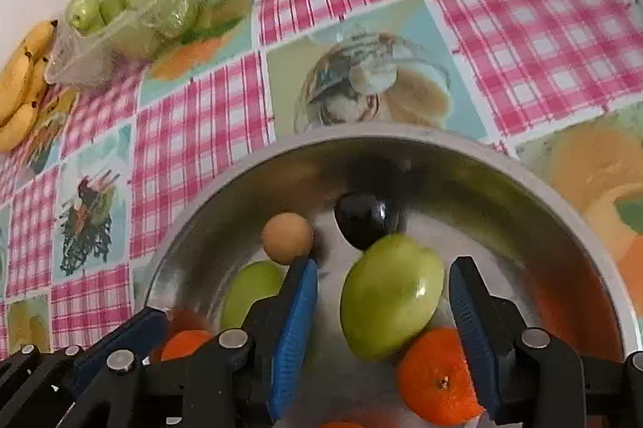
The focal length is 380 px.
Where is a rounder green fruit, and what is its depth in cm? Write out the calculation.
Pixel: (393, 287)
Edges: (348, 273), (426, 324)
Size in pixels = √((426 - 348)² + (324 - 273)²) = 93 px
True size ≈ 3.7 cm
Distance = focal length × true size / size in pixels = 380 × 3.7 / 93 = 15.1 cm
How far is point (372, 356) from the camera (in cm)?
13.9
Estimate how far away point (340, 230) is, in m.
0.178
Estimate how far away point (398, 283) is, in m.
0.138
